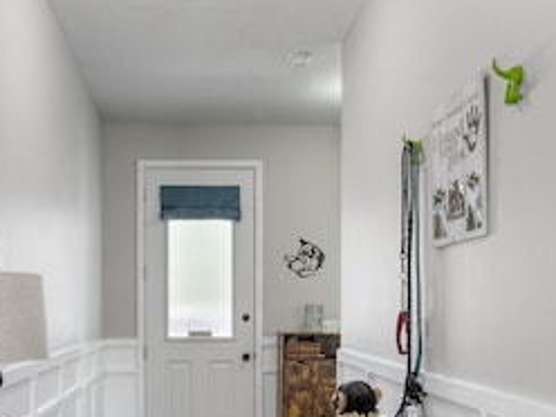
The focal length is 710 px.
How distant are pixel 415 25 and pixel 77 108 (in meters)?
2.49

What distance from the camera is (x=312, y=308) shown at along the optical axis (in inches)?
225

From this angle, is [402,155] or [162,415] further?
[162,415]

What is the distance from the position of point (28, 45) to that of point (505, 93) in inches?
83.1

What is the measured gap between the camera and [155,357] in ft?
18.1

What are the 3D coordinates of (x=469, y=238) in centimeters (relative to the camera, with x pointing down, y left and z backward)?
(10, -55, -211)

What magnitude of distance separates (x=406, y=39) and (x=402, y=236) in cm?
75

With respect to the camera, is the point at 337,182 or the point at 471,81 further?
the point at 337,182

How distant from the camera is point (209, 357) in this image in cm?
559

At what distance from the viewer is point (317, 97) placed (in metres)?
5.25

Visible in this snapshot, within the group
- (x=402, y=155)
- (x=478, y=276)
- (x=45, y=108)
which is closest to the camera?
(x=478, y=276)

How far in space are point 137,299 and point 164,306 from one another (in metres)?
0.22

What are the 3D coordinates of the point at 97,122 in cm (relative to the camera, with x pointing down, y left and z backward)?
(-65, 140, -551)

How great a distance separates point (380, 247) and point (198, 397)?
9.63 feet

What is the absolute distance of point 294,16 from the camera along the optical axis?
385cm

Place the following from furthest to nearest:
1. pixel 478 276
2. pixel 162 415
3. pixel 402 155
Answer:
1. pixel 162 415
2. pixel 402 155
3. pixel 478 276

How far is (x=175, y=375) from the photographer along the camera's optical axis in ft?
18.1

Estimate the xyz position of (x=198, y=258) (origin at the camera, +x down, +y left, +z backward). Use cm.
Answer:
(42, 65, -570)

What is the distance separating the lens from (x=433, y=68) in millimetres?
2528

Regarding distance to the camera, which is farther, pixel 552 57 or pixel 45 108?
pixel 45 108

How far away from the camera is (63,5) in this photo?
3.62 m

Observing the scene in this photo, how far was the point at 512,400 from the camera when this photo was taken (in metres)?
1.77

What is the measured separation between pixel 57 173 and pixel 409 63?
1.95 m
